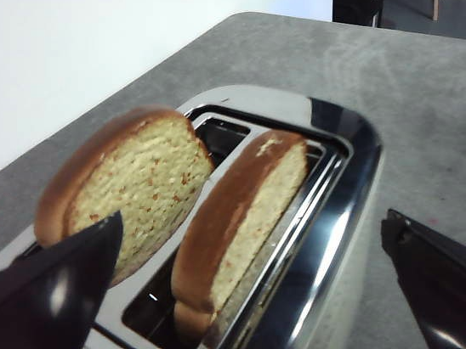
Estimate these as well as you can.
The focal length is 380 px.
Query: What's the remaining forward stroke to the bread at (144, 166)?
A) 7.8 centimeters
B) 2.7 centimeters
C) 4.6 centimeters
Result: A
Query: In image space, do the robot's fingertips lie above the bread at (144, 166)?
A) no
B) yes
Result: A
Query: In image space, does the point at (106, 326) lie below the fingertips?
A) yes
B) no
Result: A
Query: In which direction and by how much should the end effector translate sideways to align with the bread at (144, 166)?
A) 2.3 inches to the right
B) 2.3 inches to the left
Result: B
